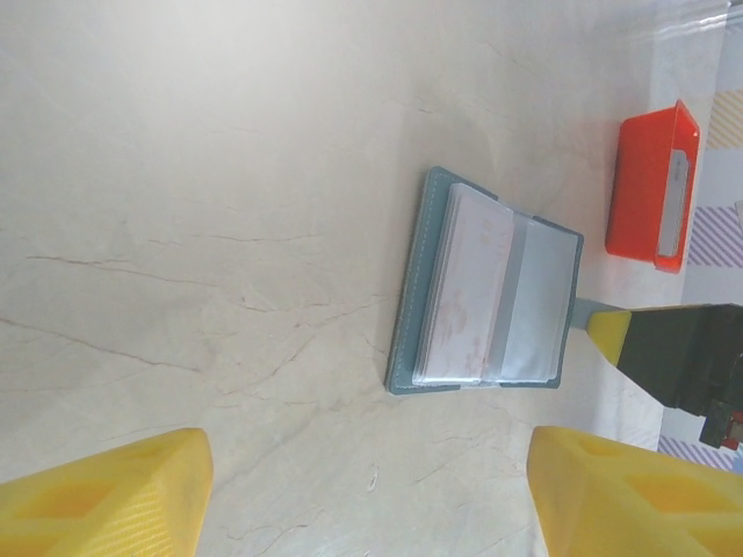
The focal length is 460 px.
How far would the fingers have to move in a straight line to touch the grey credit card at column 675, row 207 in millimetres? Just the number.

403

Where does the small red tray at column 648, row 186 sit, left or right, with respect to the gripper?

right

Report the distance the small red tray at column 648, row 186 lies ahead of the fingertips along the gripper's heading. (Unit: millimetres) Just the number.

283

